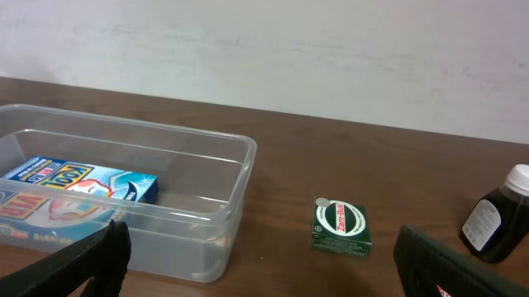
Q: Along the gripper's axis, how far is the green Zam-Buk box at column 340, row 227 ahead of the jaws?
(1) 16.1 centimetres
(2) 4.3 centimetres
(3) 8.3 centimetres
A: 1
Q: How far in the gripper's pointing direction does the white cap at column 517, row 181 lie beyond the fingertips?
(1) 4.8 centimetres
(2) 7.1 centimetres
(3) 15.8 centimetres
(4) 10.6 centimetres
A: 3
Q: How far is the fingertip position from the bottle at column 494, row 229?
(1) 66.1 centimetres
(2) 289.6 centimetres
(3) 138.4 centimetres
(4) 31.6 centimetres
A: 4
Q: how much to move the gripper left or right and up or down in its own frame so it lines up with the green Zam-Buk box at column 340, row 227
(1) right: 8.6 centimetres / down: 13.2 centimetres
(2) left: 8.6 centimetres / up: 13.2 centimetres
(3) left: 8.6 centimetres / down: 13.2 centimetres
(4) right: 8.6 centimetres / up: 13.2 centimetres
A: 1
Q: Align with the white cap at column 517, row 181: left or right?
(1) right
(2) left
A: 1
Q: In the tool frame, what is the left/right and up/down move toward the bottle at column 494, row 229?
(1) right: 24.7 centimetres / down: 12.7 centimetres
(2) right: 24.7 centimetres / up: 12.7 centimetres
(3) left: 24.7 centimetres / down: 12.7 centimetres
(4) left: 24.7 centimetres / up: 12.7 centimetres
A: 1
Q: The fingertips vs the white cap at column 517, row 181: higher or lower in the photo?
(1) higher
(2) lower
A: 2
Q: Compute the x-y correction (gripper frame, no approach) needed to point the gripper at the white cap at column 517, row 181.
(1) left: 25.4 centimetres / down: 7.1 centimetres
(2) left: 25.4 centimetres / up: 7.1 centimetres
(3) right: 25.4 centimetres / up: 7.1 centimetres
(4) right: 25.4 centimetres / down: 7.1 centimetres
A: 4
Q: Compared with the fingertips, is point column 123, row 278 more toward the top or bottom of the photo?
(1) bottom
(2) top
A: 1
